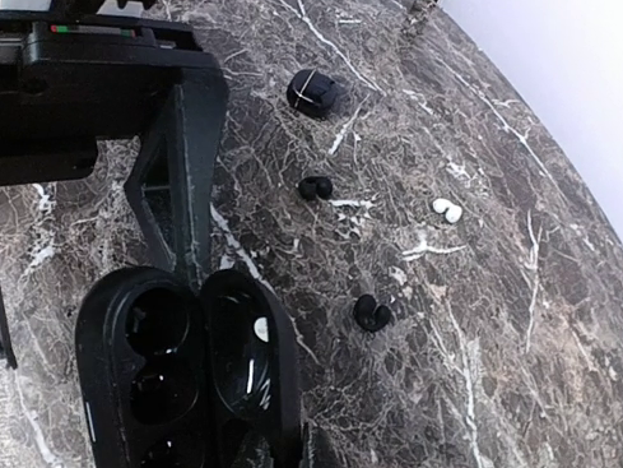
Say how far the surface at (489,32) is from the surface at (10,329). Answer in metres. 0.766 metres.
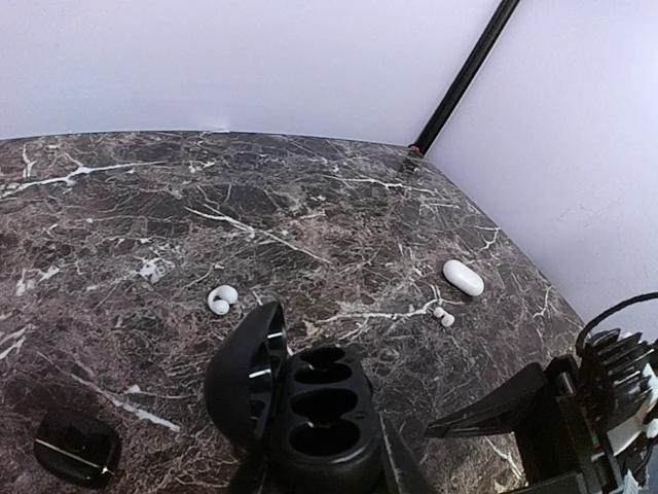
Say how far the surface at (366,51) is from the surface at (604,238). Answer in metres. 0.631 metres.
